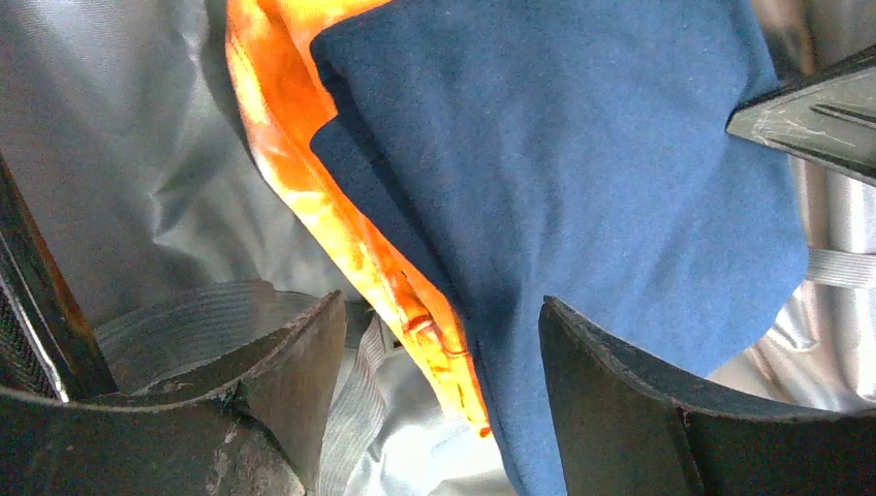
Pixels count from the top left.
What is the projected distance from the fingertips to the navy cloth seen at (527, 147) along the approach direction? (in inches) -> The navy cloth seen at (527, 147) is 2.0 inches ahead.
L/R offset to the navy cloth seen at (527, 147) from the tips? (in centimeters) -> Estimate: 3.1 centimeters to the right.
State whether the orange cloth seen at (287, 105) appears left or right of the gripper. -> It's left for the orange cloth seen at (287, 105).
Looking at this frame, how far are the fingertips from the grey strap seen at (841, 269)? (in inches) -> I estimate 11.4 inches.
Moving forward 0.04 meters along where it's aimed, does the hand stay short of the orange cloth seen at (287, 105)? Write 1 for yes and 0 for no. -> 1
